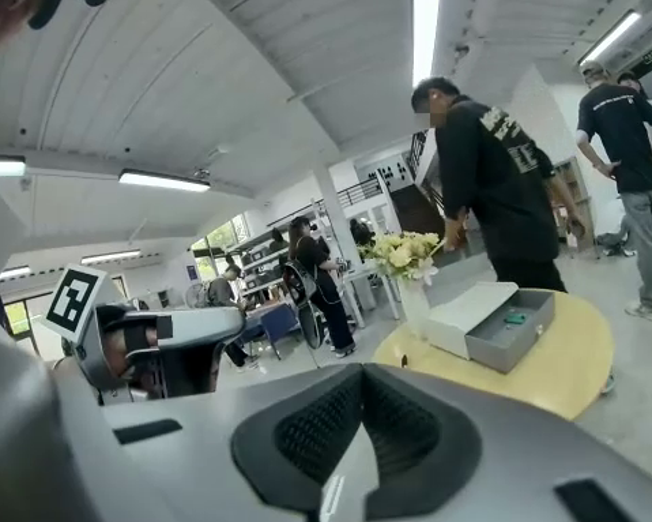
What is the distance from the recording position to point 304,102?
76.10 inches

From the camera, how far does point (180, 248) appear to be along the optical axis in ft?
16.544

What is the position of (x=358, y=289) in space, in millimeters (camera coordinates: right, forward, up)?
(546, 3404, -486)

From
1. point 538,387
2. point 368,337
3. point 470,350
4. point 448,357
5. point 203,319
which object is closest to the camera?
point 203,319

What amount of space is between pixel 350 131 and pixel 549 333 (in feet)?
11.677

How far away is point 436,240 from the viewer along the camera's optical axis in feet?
1.636

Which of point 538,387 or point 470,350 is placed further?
point 470,350

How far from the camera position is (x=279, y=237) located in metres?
3.313

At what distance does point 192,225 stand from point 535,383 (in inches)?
223.93

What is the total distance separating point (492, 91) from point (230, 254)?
5.348 m

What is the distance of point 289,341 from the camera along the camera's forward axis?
10.722 ft

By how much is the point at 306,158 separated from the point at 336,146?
0.613 meters

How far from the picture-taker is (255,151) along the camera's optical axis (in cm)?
282.6

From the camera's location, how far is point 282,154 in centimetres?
314.5

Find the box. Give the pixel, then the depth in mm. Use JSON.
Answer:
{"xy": [515, 326], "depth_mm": 342}

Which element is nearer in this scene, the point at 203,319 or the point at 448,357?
the point at 203,319

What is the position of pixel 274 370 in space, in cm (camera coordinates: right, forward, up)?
(-67.5, 238.1, -133.9)

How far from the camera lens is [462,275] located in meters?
2.905
